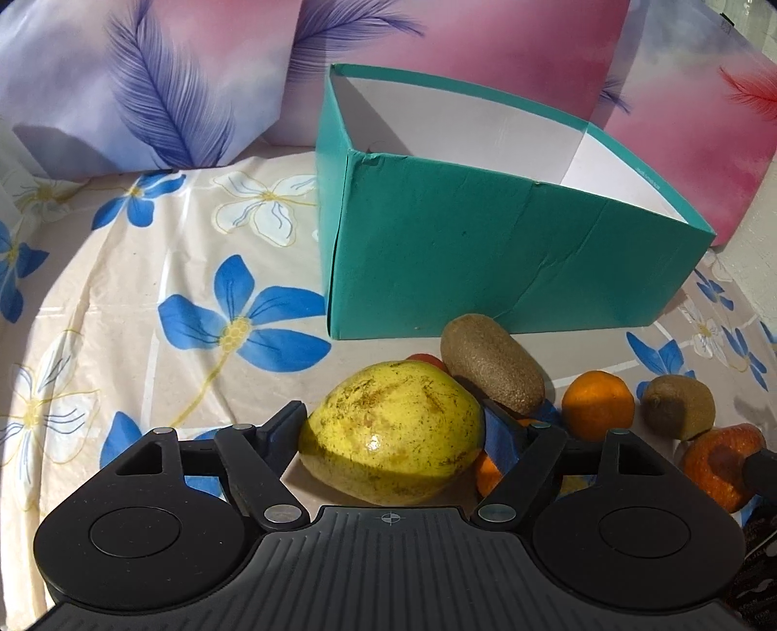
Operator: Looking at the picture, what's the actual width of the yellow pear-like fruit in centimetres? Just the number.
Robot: 5.1
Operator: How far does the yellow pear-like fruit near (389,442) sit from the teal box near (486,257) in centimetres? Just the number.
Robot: 9.9
